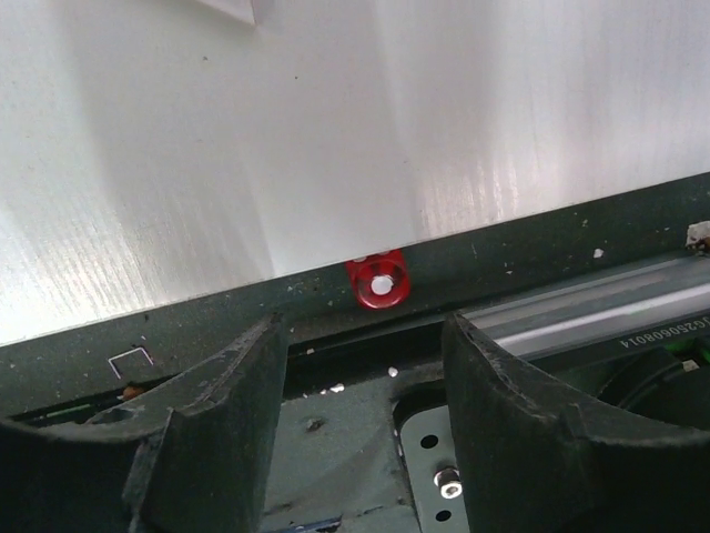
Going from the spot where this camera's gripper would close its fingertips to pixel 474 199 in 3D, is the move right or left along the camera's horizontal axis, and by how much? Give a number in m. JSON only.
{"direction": "right", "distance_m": 0.032}

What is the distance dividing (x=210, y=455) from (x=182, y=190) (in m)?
0.076

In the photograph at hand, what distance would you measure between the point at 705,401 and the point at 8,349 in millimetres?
218

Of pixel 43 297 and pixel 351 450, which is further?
pixel 351 450

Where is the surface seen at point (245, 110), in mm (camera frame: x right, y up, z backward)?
(-27, 39, -121)

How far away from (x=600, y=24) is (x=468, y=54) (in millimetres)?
36

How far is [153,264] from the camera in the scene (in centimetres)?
13.6

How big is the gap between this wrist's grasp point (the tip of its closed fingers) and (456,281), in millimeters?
40

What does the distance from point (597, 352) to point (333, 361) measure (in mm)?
91

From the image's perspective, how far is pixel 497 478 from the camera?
0.285 ft

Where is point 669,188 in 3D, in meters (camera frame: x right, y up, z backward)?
(0.112, 0.028, -0.166)

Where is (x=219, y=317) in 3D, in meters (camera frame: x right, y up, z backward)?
(-0.046, -0.017, -0.163)

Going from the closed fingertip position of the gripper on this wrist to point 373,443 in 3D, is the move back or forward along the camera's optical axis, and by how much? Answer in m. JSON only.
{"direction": "forward", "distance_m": 0.022}

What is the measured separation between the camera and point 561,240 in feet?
0.553

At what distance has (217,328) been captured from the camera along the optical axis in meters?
0.165

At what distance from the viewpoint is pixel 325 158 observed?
0.129m

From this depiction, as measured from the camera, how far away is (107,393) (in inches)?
6.68

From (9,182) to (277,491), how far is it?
0.427ft

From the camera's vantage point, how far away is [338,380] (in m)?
0.161

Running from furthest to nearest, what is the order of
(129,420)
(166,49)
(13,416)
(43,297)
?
(13,416) → (43,297) → (166,49) → (129,420)

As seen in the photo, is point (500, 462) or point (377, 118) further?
point (377, 118)

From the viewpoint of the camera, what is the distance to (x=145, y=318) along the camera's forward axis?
0.528 ft

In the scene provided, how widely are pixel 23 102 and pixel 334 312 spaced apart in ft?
0.344

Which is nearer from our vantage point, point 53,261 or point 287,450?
point 53,261

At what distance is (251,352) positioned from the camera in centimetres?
10.7

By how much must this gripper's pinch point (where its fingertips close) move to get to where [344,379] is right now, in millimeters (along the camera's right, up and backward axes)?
(-7, -21, -11)

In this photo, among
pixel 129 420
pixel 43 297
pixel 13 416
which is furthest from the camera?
pixel 13 416
